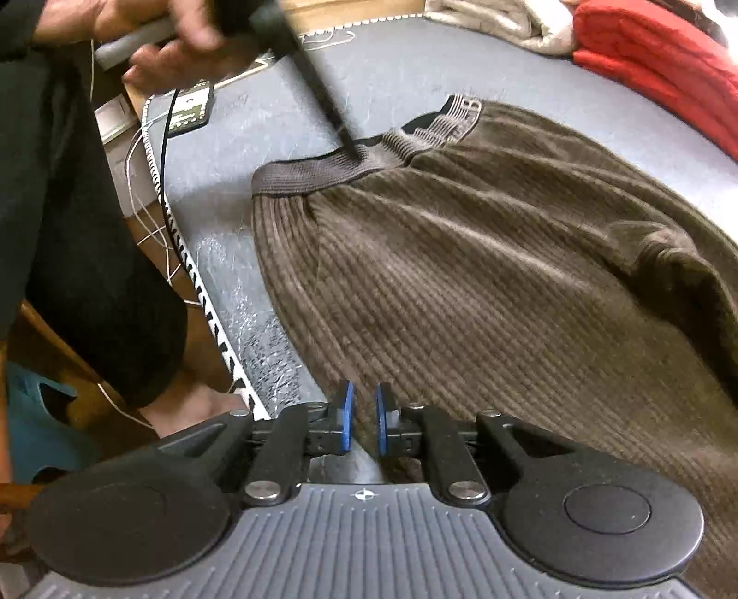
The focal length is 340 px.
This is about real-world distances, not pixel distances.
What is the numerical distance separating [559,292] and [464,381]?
0.095 metres

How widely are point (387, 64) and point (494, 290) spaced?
0.603m

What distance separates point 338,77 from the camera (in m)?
0.543

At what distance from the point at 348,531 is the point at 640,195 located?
0.393 meters

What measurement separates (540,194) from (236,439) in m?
0.296

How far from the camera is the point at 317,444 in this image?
0.094 m

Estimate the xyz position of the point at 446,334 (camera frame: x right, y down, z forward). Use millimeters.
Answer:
(52, 10, 203)

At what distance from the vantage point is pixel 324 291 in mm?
221

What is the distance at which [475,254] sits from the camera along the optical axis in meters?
0.223

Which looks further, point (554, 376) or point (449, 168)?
point (449, 168)

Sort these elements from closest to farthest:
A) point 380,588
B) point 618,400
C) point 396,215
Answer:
1. point 380,588
2. point 618,400
3. point 396,215

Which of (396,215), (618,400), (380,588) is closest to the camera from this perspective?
(380,588)

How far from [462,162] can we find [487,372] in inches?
7.54

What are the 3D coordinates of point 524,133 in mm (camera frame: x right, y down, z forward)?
(170, -189, 292)

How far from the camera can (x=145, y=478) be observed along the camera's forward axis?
5.6 centimetres

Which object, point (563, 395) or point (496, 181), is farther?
point (496, 181)

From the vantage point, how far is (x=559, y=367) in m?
0.190

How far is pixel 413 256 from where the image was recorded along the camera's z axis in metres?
0.232

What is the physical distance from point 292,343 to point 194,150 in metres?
0.370

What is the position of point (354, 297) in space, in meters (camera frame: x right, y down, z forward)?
(-0.003, -0.013, 0.216)

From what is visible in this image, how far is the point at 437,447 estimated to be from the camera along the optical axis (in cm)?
7.6

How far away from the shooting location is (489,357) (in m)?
0.196

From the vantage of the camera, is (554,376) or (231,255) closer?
(554,376)
